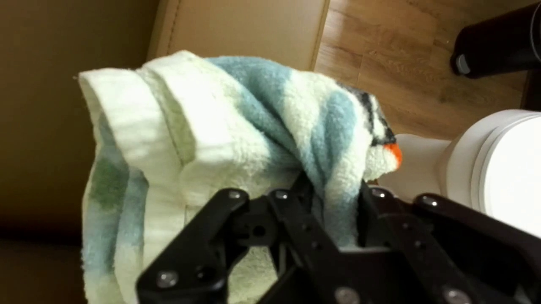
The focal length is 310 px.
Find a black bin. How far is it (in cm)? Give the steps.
Location: (498, 43)
Edges: (493, 18), (501, 73)
Apparent span = sqrt((501 - 493)^2 + (73 - 18)^2) = 56 px
Real span ≈ 18.9 cm
Depth = focal length * real span / apparent span = 310 * 18.9 / 56 = 104.6 cm
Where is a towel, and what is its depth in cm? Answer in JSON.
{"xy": [211, 123], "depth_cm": 14.4}
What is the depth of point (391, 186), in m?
1.036
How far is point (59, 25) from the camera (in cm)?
34.7
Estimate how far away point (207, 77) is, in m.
0.153
